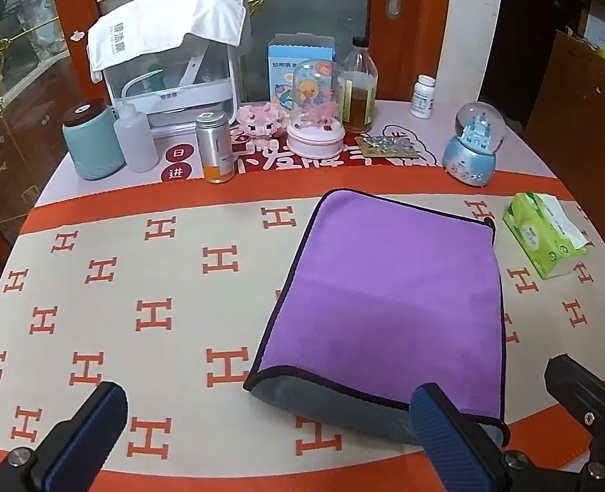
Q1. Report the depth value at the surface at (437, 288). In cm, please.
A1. Roughly 41 cm

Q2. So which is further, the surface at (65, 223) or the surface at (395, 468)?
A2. The surface at (65, 223)

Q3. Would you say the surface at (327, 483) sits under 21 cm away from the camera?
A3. No

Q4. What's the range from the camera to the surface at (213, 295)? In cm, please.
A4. Roughly 40 cm

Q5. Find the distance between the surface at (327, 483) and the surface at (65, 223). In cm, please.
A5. Roughly 55 cm

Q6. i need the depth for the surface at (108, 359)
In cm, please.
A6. Roughly 33 cm

